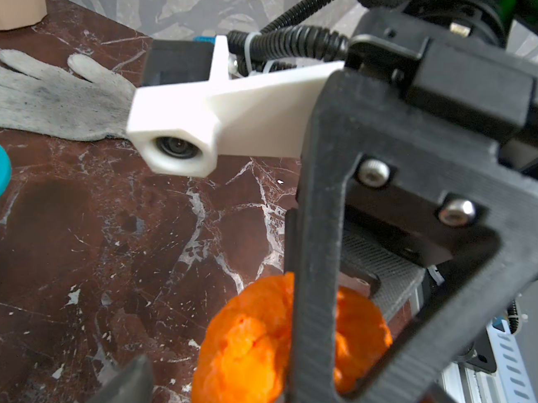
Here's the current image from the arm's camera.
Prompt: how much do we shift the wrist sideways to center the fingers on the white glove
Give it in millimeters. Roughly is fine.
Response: 257 millimetres to the left

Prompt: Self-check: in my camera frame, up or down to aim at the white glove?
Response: up

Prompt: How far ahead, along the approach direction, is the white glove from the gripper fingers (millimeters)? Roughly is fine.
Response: 271 millimetres

